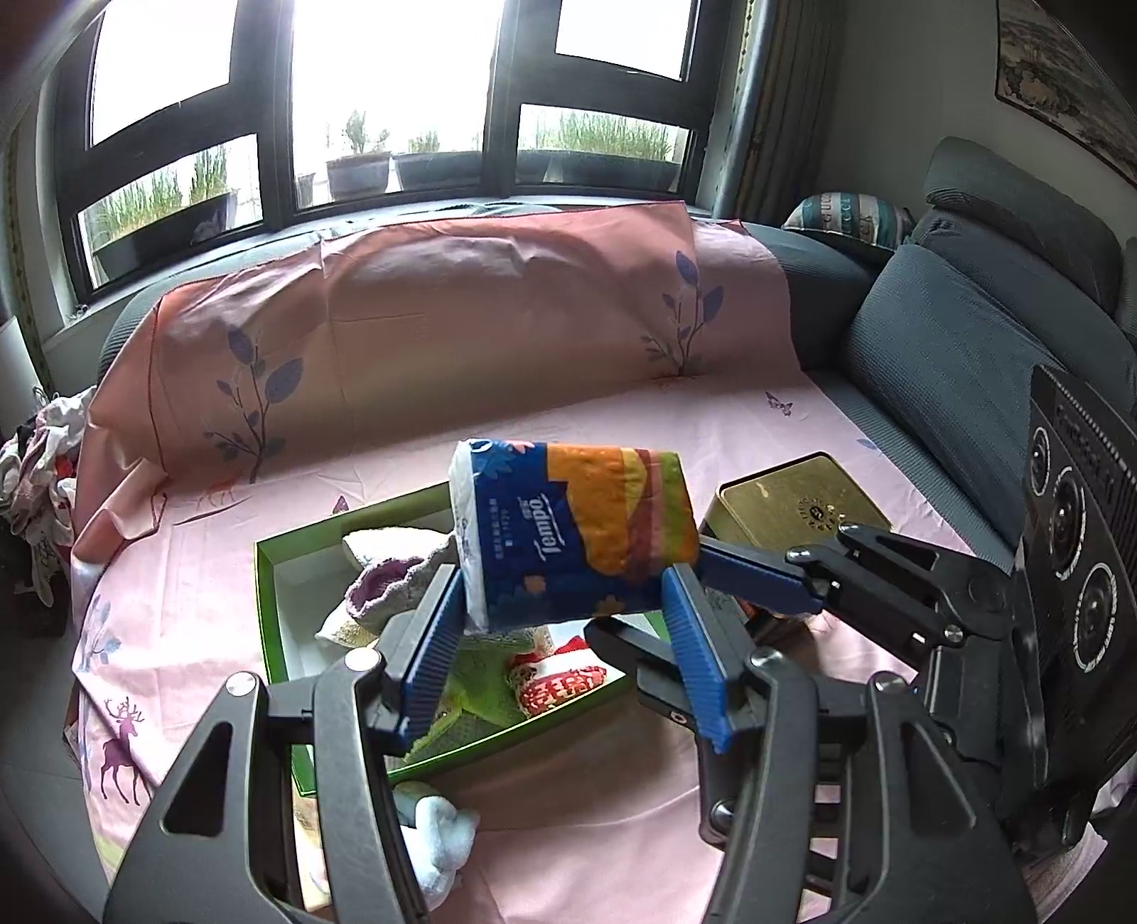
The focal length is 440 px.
[request] How much is the width of the blue-and-orange plastic-wrapped Tempo tissue pack?
A: 1.9 in
B: 2.7 in
C: 1.3 in
[reply] A
[request] Need the closer of the open green cardboard box and the blue-and-orange plastic-wrapped Tempo tissue pack to the camera.
A: the blue-and-orange plastic-wrapped Tempo tissue pack
B: the open green cardboard box
[reply] A
